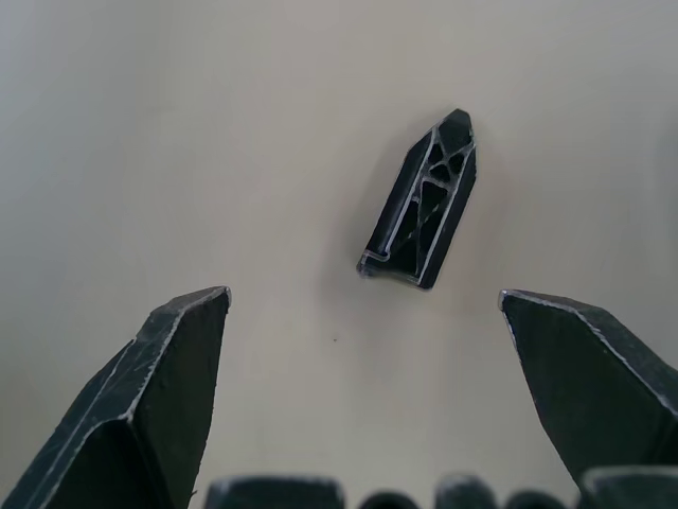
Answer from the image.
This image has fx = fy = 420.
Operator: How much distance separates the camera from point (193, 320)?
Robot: 8 cm
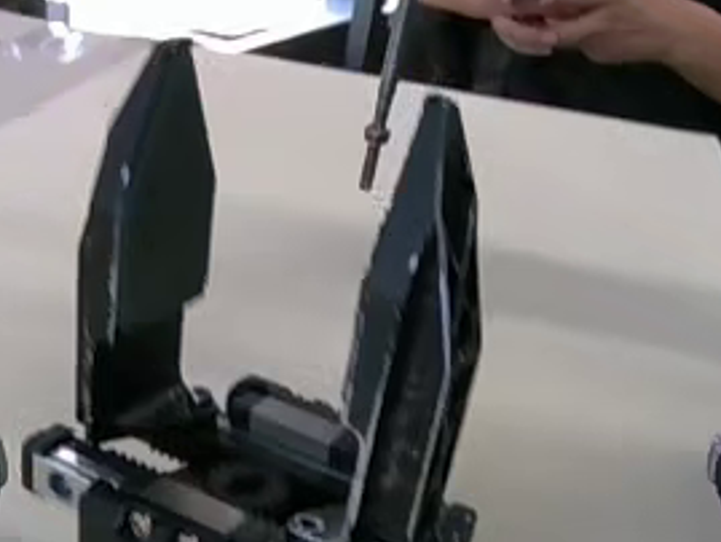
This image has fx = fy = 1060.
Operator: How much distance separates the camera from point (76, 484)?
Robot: 19 cm
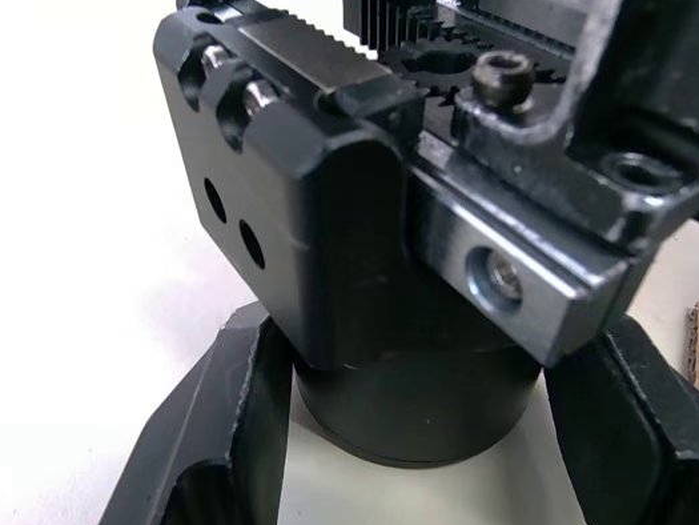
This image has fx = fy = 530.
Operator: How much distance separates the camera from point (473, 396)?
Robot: 8 cm
